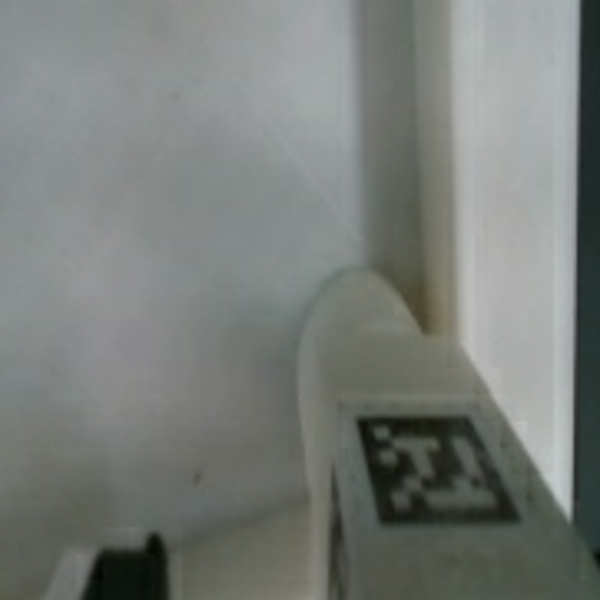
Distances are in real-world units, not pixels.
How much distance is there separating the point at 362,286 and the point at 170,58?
0.05 m

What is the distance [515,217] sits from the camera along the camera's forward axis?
109 millimetres

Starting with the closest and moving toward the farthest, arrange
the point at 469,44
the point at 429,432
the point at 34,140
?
the point at 429,432, the point at 469,44, the point at 34,140

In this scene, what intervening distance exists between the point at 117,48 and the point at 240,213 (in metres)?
0.03

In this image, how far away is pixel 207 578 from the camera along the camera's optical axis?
0.13 metres

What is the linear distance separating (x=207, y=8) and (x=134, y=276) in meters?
0.04

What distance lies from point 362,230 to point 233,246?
32 mm

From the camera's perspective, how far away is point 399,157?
5.10 inches

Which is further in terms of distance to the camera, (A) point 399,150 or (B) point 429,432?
(A) point 399,150

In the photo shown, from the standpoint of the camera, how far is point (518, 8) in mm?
102

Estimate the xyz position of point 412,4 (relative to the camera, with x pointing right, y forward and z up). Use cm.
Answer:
(2.7, 12.4, 3.9)

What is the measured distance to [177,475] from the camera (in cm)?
13.8

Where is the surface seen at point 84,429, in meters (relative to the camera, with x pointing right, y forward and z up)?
(-0.054, 0.134, -0.018)

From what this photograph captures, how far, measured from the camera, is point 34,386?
5.16 inches

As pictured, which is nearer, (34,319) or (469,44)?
(469,44)

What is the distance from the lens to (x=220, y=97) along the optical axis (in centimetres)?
12.3

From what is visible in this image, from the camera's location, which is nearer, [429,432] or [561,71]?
[429,432]

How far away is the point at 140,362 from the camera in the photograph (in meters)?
0.13

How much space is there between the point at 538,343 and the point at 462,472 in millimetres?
52

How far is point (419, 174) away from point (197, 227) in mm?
55

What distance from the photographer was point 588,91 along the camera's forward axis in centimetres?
13.5

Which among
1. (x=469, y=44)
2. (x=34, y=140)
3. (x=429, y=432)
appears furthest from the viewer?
(x=34, y=140)

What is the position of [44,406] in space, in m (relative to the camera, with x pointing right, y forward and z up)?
(-0.063, 0.132, -0.015)
